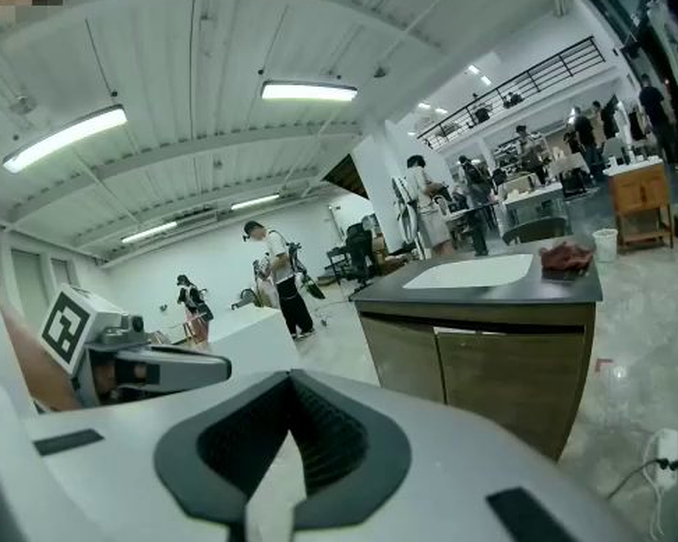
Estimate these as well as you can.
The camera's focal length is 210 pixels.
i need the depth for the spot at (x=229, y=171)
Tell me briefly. The z-distance from the camera to the spot at (x=229, y=171) is 10.0 feet.
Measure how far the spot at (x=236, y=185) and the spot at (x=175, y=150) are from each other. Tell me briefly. Between the spot at (x=236, y=185) and the spot at (x=175, y=150), the distance is 6.0 feet.
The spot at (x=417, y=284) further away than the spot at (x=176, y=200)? no
